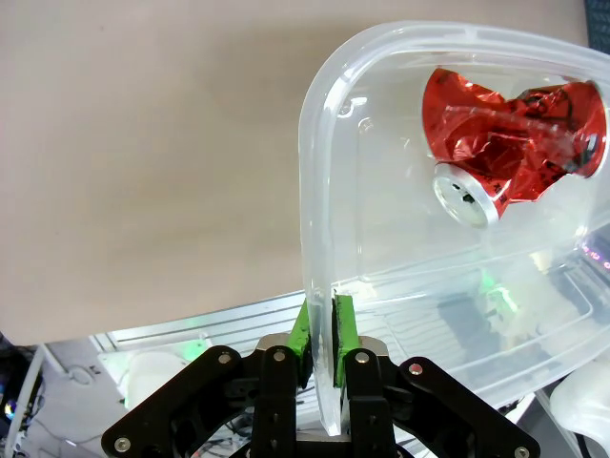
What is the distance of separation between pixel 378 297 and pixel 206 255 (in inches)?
7.55

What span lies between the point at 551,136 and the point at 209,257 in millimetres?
337

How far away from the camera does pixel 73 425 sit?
1.804 meters

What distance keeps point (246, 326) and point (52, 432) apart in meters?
2.584

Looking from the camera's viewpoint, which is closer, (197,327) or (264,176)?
(264,176)

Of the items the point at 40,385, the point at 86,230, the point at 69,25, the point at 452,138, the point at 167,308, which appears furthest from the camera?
the point at 40,385

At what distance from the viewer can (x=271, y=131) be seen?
0.317 metres

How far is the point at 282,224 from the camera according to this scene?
0.370m

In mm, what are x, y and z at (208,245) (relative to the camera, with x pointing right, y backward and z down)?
(-105, -365, 13)

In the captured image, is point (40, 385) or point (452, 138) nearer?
point (452, 138)

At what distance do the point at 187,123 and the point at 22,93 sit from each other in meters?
0.183

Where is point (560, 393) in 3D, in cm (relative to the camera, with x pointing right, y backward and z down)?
(47.1, -46.2, 29.4)

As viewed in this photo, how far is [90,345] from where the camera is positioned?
1499mm

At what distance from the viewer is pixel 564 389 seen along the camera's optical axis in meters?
0.458

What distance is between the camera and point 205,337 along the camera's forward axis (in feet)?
2.044

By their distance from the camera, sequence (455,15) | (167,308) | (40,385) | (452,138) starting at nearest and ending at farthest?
(452,138)
(455,15)
(167,308)
(40,385)

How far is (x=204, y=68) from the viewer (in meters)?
0.275

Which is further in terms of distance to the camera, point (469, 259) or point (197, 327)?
point (197, 327)

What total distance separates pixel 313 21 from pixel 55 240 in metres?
0.354

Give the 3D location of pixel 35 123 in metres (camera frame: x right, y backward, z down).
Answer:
(-0.267, -0.255, -0.109)

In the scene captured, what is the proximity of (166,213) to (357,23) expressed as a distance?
0.266m

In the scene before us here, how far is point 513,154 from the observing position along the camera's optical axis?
169 mm

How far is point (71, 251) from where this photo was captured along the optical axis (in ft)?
1.084
